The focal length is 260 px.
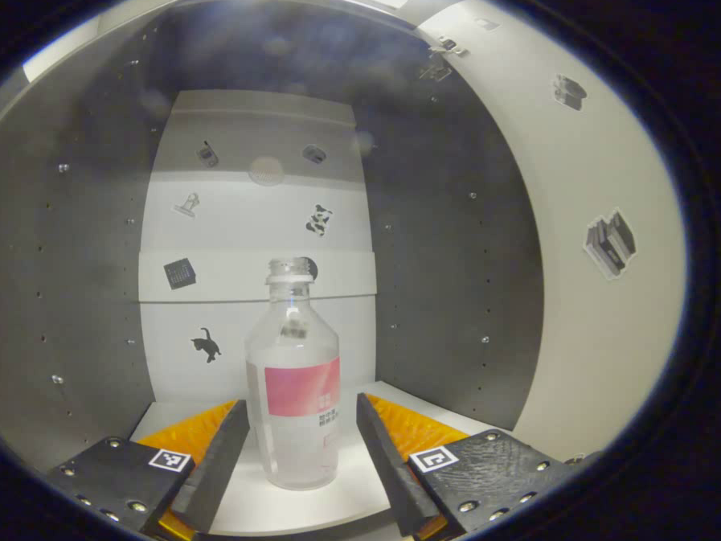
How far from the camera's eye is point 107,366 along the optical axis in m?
0.14

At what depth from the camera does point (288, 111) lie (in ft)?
1.33

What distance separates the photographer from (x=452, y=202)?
285 mm

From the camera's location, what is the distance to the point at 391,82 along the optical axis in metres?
0.33

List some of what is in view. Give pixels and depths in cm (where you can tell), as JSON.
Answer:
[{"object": "cabinet", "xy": [47, 299]}, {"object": "clear uncapped bottle", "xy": [295, 379]}, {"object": "white back panel", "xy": [255, 217], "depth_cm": 35.2}]

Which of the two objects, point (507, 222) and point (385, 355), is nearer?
point (507, 222)

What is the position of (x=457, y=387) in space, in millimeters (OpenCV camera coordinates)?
(127, 158, 269)

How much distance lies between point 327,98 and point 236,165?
0.959 feet

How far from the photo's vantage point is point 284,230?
37.1 cm

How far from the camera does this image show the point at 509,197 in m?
0.21

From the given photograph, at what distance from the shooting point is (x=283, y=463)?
12.7cm

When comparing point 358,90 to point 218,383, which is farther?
point 358,90

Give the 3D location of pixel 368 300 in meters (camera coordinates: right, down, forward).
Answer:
(0.014, 0.056, 0.427)

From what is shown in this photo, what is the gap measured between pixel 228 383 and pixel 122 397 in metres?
0.17

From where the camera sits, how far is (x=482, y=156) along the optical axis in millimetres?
233

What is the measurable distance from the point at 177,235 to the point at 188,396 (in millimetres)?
275

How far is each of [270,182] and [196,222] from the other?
0.14m

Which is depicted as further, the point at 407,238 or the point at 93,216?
the point at 407,238
